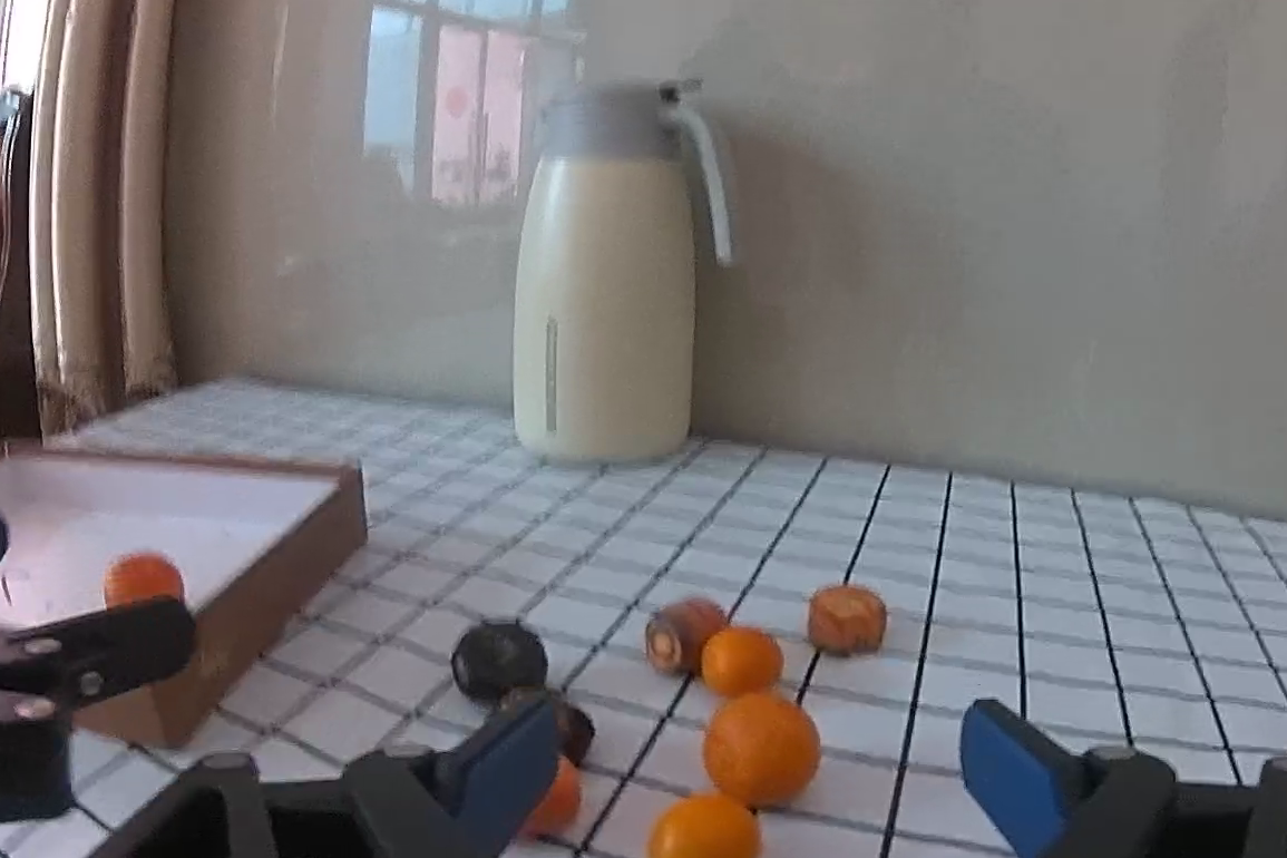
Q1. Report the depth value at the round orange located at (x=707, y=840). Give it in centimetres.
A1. 22.6

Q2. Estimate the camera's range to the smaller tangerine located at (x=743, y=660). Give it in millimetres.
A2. 324

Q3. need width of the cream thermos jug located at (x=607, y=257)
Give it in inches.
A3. 4.9

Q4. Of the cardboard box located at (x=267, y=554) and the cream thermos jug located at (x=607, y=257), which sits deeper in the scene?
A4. cream thermos jug

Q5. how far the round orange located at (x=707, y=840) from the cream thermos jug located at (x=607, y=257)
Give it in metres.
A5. 0.412

